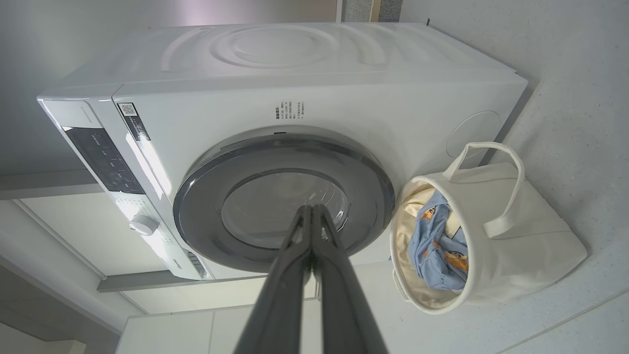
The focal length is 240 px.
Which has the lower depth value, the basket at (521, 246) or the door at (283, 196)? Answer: That would be the basket.
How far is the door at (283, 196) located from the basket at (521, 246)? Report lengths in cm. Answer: Around 46 centimeters, point to point.
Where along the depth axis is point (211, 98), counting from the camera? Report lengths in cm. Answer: Roughly 37 centimeters.
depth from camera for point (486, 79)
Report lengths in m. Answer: 0.42 meters, roughly.
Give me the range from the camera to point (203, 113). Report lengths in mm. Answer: 386 millimeters, roughly.
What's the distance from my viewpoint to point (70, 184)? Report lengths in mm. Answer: 1446 millimeters, roughly.
